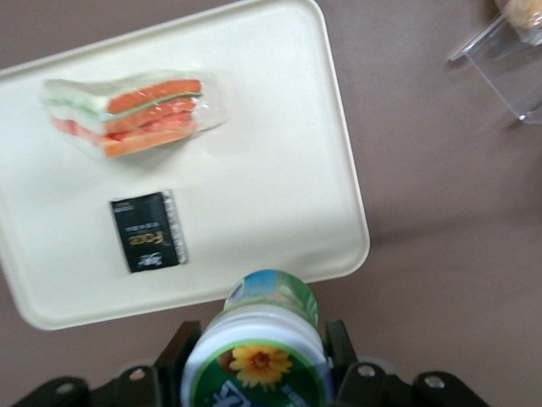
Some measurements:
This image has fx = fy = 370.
Query: What distance separates the tray @ column 284, row 169 from the camera? In inches, please. Digits only.
Result: 14.0
Query: How far off is the tray @ column 284, row 169 from the green gum @ column 261, row 364? In inches, please. Digits only.
Result: 9.9
Query: How much is the distance from the spot at pixel column 474, row 317 to the spot at pixel column 132, row 264? In inches, please. Digits only.
Result: 13.5
Query: nearer the camera? the green gum @ column 261, row 364 or the spot at pixel column 474, row 317
Result: green gum @ column 261, row 364
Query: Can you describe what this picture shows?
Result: A black gripper holds a white and green container with a flower on its lid, beside a white tray carrying a wrapped sandwich and a small dark packet on a brownish surface.
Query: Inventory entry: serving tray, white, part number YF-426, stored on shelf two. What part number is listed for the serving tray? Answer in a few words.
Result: Part number YF-426
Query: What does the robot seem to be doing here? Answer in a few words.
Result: Moving a container near a tray
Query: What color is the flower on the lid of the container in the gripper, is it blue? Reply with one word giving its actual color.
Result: Yellow
